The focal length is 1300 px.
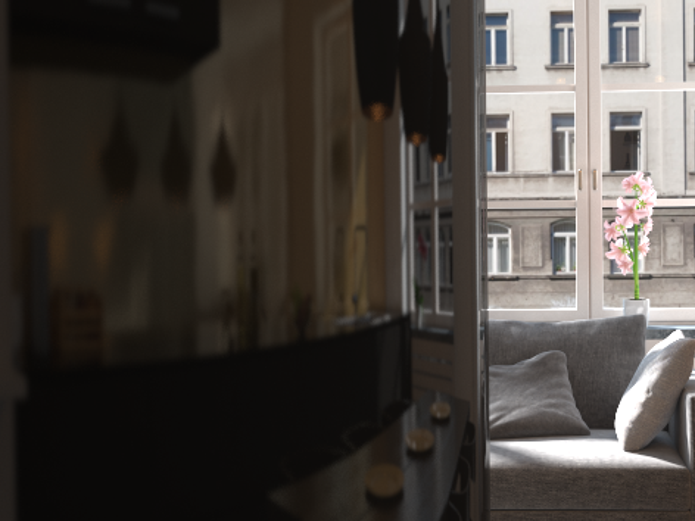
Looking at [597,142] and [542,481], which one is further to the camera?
[597,142]

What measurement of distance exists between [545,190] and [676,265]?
277 inches

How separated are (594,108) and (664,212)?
53352 millimetres

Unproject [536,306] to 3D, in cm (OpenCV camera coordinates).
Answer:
(877, 214, 5966)

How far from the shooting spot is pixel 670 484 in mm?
4337

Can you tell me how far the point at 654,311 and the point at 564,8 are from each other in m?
55.8

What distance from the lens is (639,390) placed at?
4.63m

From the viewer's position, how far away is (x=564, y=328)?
17.5 ft

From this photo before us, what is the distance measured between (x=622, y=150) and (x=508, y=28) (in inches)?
314

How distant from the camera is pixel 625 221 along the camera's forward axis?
18.5ft

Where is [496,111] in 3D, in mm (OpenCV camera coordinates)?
(7043, -7013, 60787)

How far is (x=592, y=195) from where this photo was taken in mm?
5878

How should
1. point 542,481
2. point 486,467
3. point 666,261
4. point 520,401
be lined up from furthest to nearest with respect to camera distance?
point 666,261 > point 520,401 > point 542,481 > point 486,467

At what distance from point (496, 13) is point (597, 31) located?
185ft

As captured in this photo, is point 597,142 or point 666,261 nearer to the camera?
point 597,142

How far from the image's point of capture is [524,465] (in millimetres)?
4457

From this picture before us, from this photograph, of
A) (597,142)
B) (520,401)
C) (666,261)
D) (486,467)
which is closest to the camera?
(486,467)

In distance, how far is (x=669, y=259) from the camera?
57.4 meters

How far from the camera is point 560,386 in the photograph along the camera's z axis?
5.07 meters

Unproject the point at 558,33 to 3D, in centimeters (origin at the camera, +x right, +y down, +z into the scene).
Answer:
(980, -1054, 5976)

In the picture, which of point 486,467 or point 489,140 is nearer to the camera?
point 486,467

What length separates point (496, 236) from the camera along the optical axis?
6055 centimetres

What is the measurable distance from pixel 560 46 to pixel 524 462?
187ft
